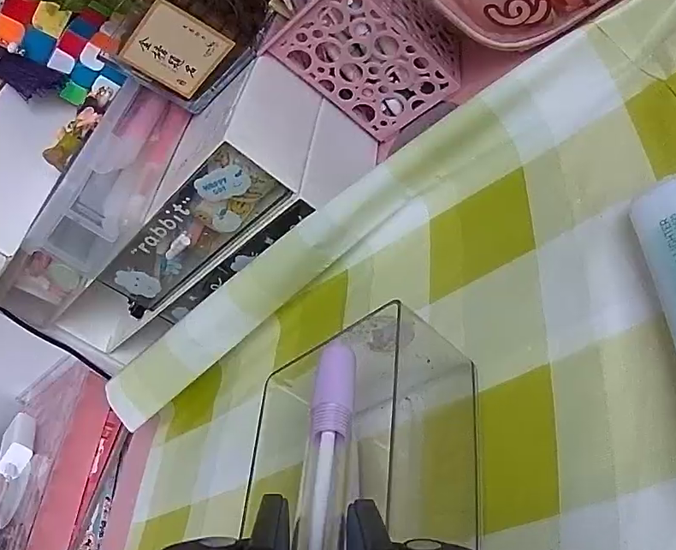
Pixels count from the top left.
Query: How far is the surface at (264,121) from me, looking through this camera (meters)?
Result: Roughly 0.338 m
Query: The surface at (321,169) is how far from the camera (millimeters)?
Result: Roughly 354 mm
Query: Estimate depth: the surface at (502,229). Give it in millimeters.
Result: Roughly 270 mm
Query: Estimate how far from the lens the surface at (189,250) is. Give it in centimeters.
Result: Roughly 36.9 cm
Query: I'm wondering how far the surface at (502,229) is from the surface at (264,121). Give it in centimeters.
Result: Roughly 14.4 cm
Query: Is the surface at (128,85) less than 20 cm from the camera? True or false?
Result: False
